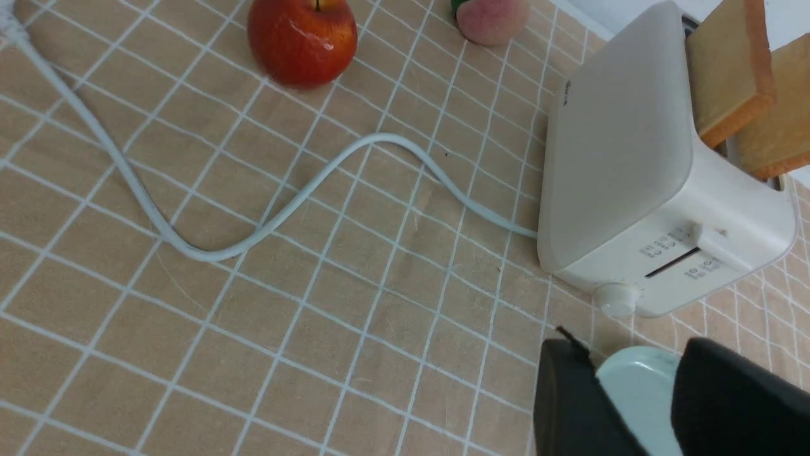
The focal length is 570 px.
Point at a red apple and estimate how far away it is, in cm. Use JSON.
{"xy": [302, 30], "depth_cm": 39.1}
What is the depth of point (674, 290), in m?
0.443
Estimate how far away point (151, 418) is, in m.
0.302
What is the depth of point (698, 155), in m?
0.383
